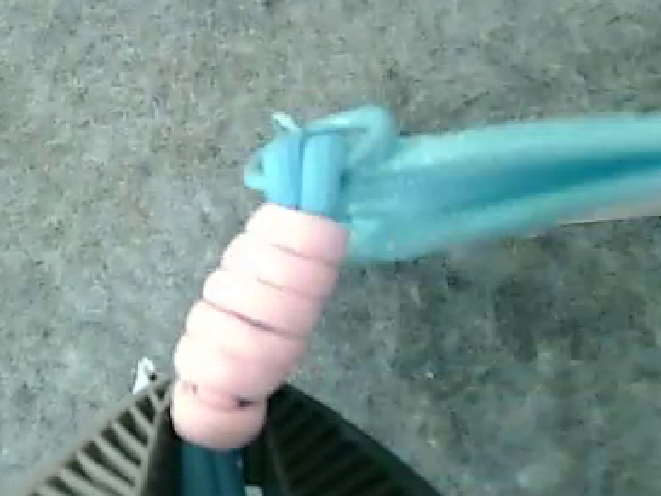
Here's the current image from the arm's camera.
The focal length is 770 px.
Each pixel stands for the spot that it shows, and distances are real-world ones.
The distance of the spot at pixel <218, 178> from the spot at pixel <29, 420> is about 8.7 cm.
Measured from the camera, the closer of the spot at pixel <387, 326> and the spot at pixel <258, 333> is the spot at pixel <258, 333>.
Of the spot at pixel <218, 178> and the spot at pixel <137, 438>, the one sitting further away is the spot at pixel <218, 178>.
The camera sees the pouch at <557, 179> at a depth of 12.4 cm.
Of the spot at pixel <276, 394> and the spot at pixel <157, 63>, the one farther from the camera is the spot at pixel <157, 63>.
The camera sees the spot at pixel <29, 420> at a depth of 21.1 cm.
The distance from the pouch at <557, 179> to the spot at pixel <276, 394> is 5.5 cm.
